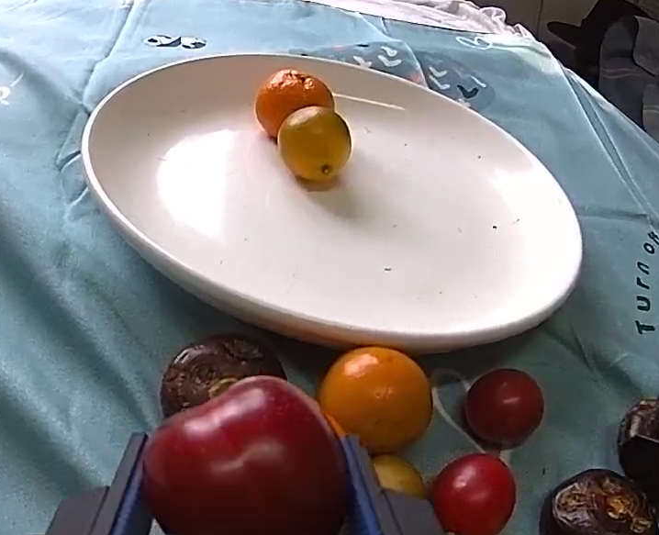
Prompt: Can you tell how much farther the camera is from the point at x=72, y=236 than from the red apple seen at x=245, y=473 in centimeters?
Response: 13.9cm

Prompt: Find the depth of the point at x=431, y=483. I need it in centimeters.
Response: 17.7cm

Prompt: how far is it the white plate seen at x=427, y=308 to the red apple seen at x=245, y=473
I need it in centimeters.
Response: 16.5cm

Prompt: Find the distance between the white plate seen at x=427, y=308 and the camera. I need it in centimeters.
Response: 24.2cm

